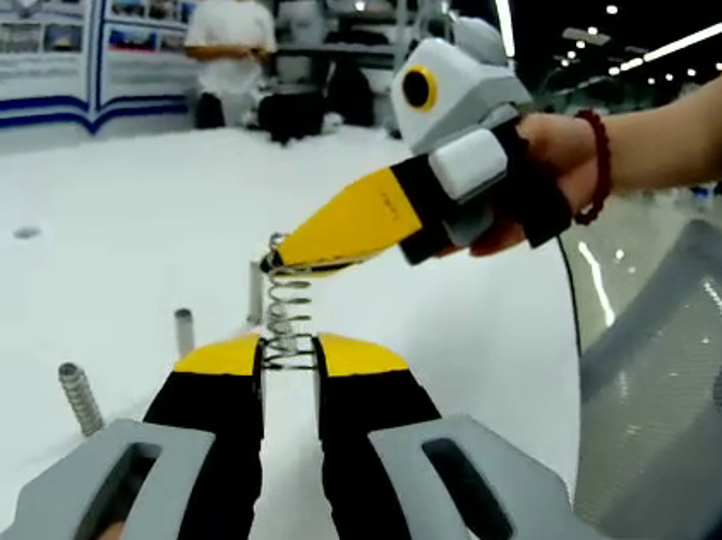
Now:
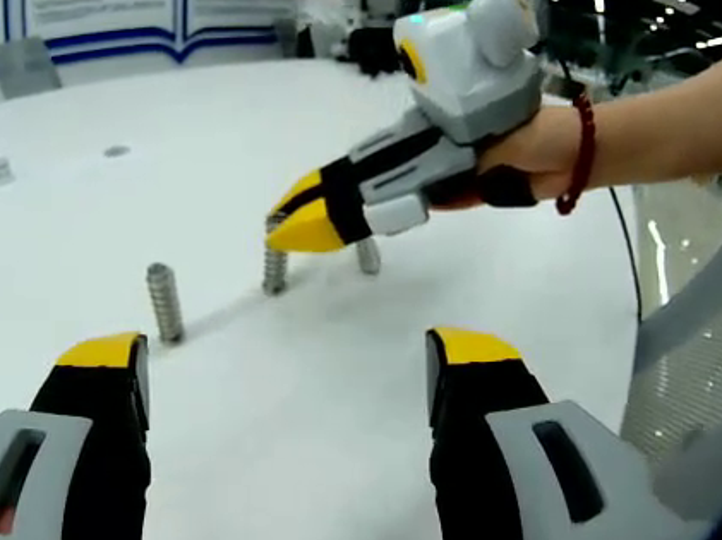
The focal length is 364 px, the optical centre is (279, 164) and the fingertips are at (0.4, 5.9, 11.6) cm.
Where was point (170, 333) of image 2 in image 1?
[91, 427]
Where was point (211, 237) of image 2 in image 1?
[122, 328]
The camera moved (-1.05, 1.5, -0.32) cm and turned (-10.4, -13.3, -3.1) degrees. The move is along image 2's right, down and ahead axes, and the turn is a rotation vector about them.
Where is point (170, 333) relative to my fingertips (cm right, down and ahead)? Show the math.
Match in image 1: (91, 427)
Lens distortion: too large to triangulate
Estimated depth ≈ 19.5 cm
Right of the camera ≈ -6.6 cm
Down from the camera ≈ 10.2 cm
From the fingertips = (right, down, depth) - fingertips = (-6.6, 10.2, 19.5) - (0.4, 5.9, 11.6) = (-7.0, 4.3, 7.9) cm
If I closed now, would that point be between the fingertips? no
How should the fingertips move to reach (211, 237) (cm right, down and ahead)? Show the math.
Match in image 1: (122, 328)
Lens distortion: too large to triangulate
Estimated depth ≈ 30.8 cm
Right of the camera ≈ -5.9 cm
Down from the camera ≈ 6.4 cm
From the fingertips = (right, down, depth) - fingertips = (-5.9, 6.4, 30.8) - (0.4, 5.9, 11.6) = (-6.3, 0.5, 19.2) cm
If I closed now, would that point be between the fingertips? no
